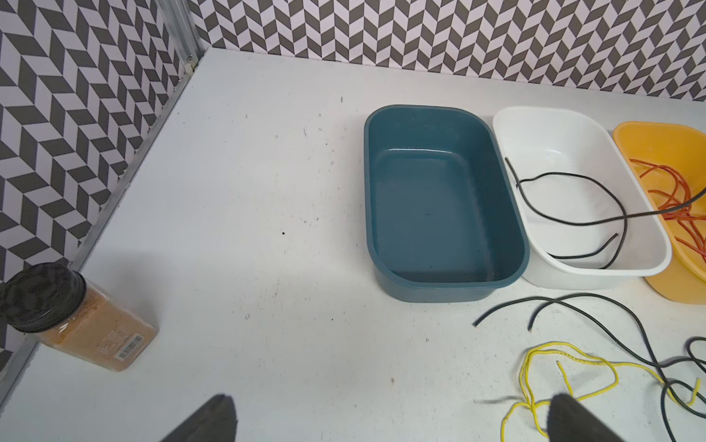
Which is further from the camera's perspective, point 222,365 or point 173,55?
point 173,55

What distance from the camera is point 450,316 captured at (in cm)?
33.4

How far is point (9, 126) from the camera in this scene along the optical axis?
0.355m

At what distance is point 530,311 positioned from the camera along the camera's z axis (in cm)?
33.8

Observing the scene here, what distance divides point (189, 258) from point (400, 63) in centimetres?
48.0

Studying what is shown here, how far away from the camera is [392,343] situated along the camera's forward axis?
0.319 meters

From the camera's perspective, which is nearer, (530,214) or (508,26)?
(530,214)

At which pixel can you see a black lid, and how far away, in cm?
(43,297), 23.5 cm

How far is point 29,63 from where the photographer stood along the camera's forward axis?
36.8 cm

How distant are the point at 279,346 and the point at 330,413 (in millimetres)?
75

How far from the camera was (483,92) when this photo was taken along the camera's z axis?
58.0 cm

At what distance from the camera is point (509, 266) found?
32.1 centimetres

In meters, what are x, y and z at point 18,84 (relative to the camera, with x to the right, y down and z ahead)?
(-0.336, -0.128, 0.359)

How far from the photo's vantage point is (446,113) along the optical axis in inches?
16.85

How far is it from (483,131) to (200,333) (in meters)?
0.386

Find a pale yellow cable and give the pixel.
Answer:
(526,377)

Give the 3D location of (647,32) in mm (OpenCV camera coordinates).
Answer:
(515, -312, 519)

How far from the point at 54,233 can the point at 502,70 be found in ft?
2.362
